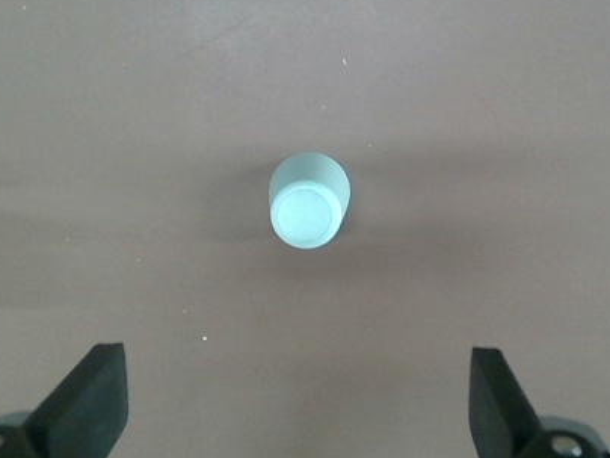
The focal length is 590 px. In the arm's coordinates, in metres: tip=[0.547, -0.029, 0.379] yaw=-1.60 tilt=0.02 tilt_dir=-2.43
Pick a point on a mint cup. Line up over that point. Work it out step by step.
Mint cup: at (305, 201)
Going straight down, the gripper lands at: (322, 168)
Error right in the picture ~ -0.013 m
Error up in the picture ~ -0.019 m
Picture right, in the arm's axes = (cos(yaw), sin(yaw)) = (cos(-1.60), sin(-1.60)) = (-0.029, -1.000)
Picture up, in the arm's axes = (-sin(yaw), cos(yaw)) = (1.000, -0.029)
Move = error right * picture right + error up * picture up = -0.013 * (-0.029, -1.000) + (-0.019) * (1.000, -0.029) = (-0.019, 0.014) m
Goal = tip + move = (0.547, -0.029) + (-0.019, 0.014) = (0.528, -0.015) m
Distance to move = sqrt((-0.019)**2 + 0.014**2) = 0.024 m
Already lined up (within 0.02 m)? 0.024 >= 0.02, so no
